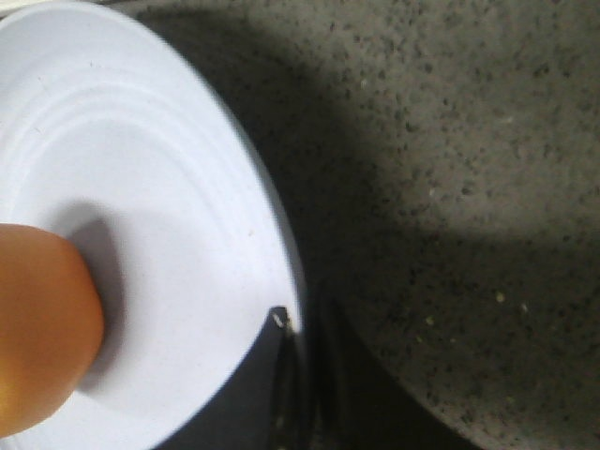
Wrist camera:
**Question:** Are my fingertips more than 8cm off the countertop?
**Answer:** No.

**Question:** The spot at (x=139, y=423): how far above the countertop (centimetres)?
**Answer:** About 2.4cm.

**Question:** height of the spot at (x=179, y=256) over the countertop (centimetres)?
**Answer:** About 2.1cm.

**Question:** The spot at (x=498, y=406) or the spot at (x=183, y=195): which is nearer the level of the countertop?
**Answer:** The spot at (x=498, y=406).

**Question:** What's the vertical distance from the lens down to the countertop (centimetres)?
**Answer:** About 14.8cm.

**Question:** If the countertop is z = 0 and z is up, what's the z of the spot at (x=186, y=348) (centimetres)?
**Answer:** About 2.2cm.

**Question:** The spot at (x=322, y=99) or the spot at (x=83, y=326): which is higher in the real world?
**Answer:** The spot at (x=83, y=326).

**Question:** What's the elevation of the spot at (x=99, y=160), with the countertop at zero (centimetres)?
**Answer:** About 1.9cm.

